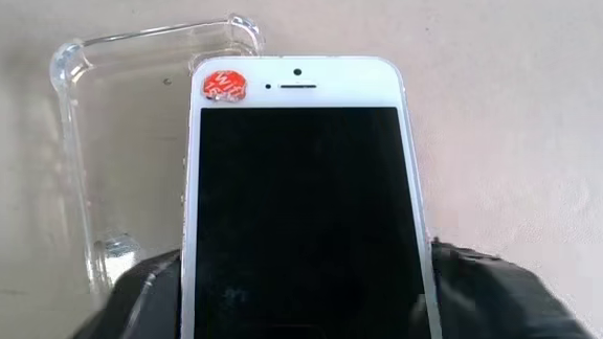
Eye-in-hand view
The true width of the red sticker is 1.0 cm.
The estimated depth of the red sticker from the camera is 10.4 cm.
